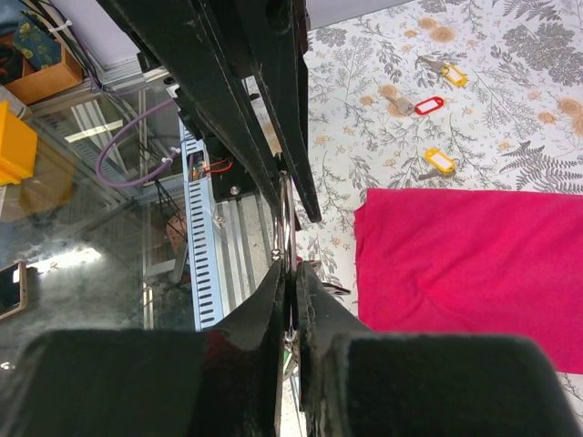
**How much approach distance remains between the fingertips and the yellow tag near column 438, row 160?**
315 millimetres from the fingertips.

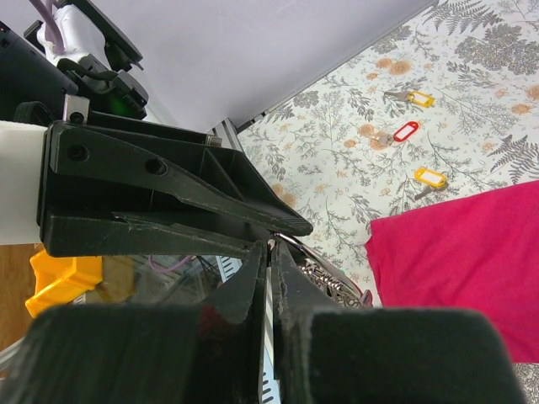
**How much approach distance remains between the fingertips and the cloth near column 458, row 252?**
144 millimetres from the fingertips.

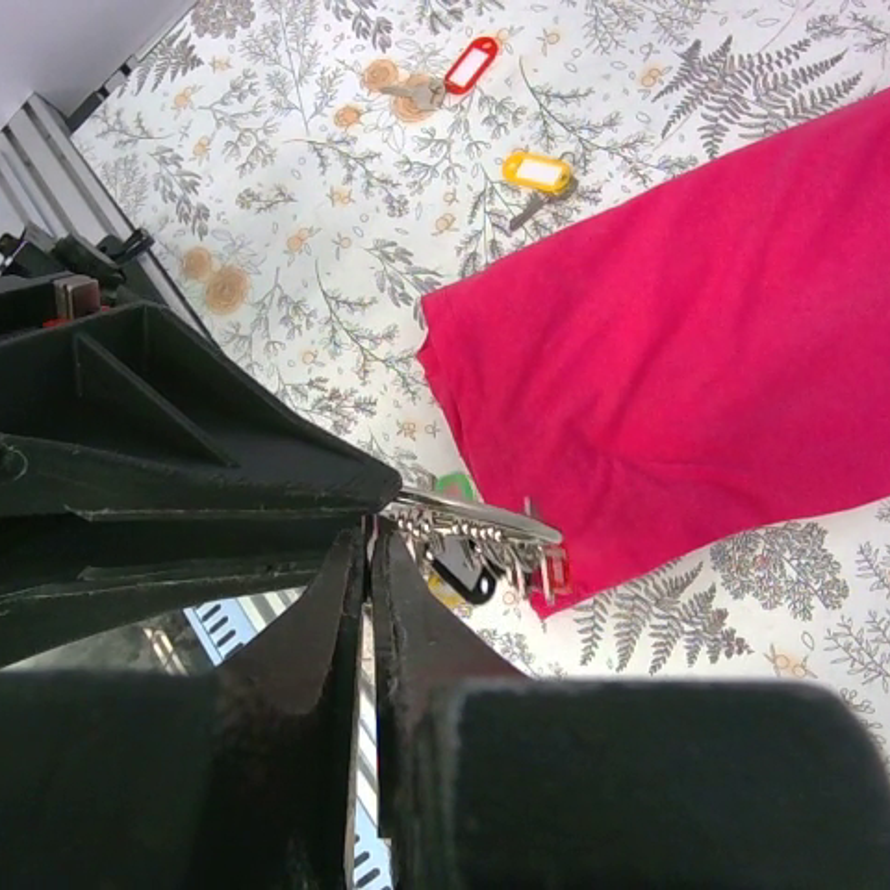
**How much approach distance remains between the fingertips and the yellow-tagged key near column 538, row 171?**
374 millimetres from the fingertips.

